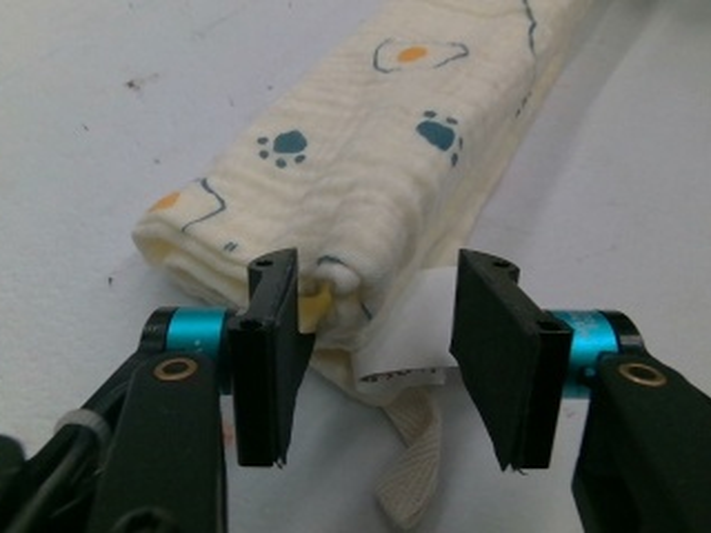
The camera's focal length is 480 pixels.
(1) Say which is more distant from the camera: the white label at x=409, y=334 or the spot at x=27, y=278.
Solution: The spot at x=27, y=278.
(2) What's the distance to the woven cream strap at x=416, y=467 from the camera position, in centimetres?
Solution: ~11.5 centimetres.
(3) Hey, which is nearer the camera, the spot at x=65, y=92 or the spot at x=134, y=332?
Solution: The spot at x=134, y=332.
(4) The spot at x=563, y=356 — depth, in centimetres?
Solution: ~7.0 centimetres.
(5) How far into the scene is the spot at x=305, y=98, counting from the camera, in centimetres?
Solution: ~15.2 centimetres.
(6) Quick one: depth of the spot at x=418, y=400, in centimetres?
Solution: ~12.3 centimetres.
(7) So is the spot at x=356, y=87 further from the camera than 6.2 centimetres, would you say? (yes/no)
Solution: Yes.
